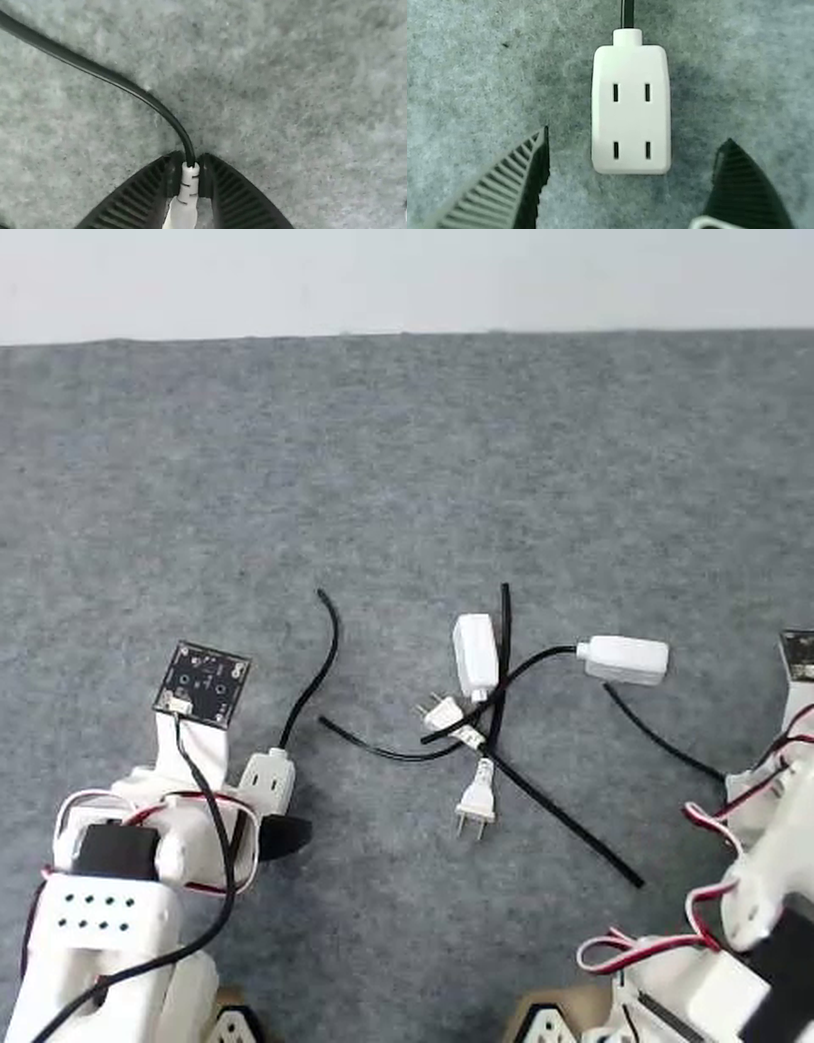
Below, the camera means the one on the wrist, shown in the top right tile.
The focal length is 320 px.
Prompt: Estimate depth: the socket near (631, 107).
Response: ~0.114 metres

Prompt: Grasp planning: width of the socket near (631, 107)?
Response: ~0.027 metres

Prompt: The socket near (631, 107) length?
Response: ~0.052 metres

